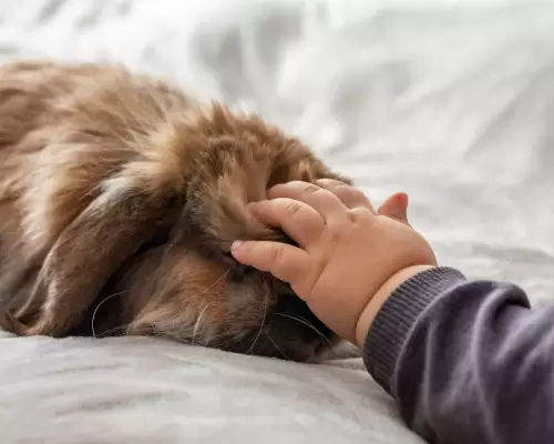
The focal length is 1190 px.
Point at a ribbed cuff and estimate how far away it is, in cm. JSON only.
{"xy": [402, 320], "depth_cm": 51.6}
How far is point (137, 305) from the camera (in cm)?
58.2
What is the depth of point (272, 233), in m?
0.57
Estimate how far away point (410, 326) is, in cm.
51.2
